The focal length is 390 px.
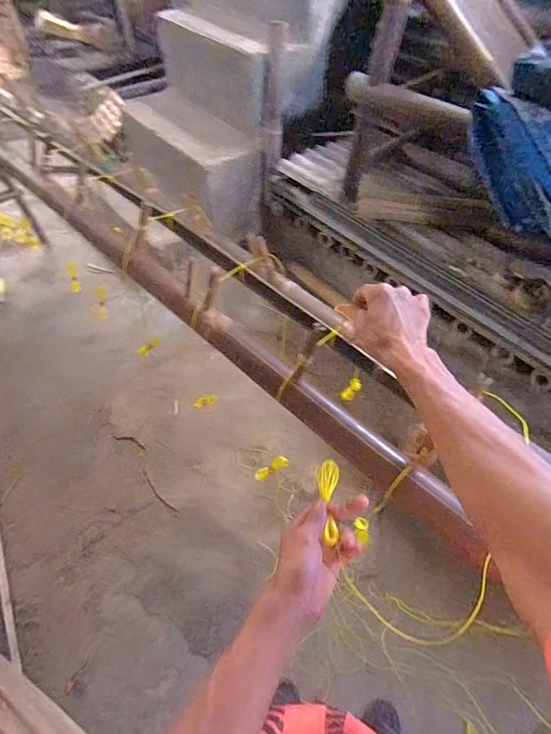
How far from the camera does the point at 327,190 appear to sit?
1590 mm

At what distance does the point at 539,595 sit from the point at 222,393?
1304 mm

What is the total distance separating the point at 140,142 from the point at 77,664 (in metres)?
1.916

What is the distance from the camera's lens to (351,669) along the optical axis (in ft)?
3.374

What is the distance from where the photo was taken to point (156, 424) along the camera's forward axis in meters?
1.455

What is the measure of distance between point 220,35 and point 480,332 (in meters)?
1.501

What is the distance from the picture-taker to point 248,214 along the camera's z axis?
5.976 feet

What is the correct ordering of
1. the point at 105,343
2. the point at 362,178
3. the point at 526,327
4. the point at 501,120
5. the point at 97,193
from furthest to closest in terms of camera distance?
1. the point at 105,343
2. the point at 362,178
3. the point at 526,327
4. the point at 501,120
5. the point at 97,193

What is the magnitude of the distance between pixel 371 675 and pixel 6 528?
1143 millimetres

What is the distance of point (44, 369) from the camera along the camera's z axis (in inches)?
64.92

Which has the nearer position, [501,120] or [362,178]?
[501,120]

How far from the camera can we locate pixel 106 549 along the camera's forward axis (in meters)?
1.220

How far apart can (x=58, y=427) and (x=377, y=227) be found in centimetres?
141.8

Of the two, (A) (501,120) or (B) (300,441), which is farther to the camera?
(B) (300,441)

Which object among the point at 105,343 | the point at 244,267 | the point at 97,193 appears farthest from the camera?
the point at 105,343

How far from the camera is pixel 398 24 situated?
3.628 ft

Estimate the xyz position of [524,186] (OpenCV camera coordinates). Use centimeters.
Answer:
(63.4, -46.0, 99.9)

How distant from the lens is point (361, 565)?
120.8 cm

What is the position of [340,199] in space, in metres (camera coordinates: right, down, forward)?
(0.247, -0.635, 1.490)

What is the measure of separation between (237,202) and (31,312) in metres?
1.047

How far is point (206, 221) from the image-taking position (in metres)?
0.734

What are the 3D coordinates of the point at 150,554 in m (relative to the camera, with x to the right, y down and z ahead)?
(-0.388, 0.584, 1.223)

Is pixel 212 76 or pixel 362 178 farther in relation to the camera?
pixel 212 76
